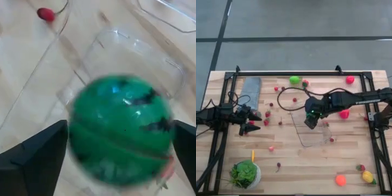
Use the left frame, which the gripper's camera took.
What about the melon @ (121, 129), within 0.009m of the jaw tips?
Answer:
No.
